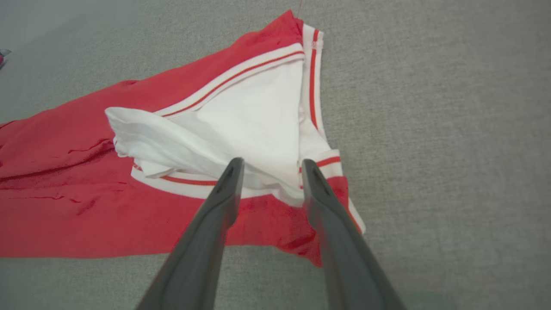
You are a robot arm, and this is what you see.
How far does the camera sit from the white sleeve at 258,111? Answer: approx. 5.9 inches
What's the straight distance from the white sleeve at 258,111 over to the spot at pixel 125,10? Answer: approx. 11.3 inches
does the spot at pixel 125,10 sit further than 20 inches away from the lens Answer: no
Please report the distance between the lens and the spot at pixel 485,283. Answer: approx. 4.2 inches
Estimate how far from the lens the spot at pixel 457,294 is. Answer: approx. 4.3 inches
